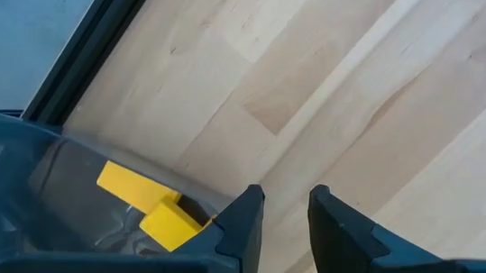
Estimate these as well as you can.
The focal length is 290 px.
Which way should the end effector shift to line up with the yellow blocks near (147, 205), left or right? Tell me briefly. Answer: Confirmed: left.
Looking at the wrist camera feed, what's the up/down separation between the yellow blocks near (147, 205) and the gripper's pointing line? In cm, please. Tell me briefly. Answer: 5.9 centimeters down.
